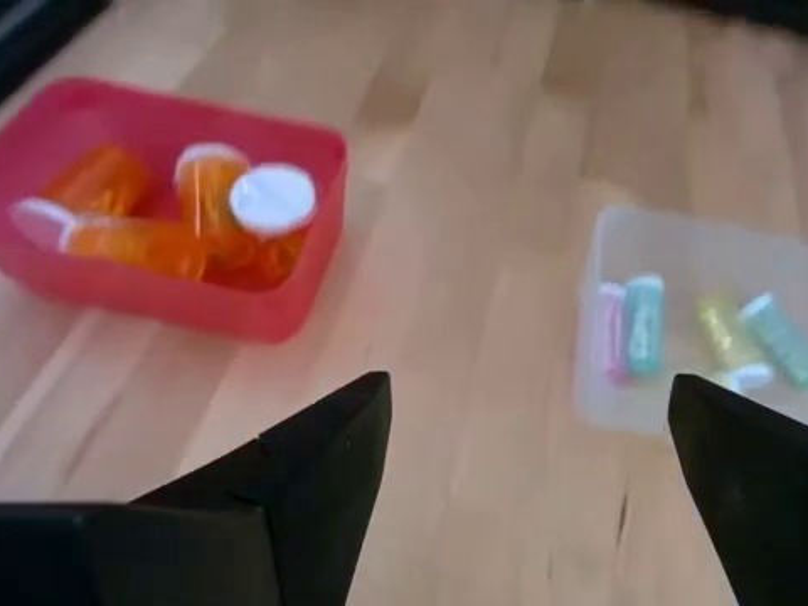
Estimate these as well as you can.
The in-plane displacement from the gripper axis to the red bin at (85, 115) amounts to 264mm left and 54mm up.
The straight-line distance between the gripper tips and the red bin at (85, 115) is 380mm.
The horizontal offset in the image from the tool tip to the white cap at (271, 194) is 127mm left.
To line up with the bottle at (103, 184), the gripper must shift left.
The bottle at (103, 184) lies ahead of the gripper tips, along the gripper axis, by 240mm.
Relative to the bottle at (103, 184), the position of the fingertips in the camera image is lower.
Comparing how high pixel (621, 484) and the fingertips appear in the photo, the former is lower.
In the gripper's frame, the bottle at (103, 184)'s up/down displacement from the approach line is 14mm up.
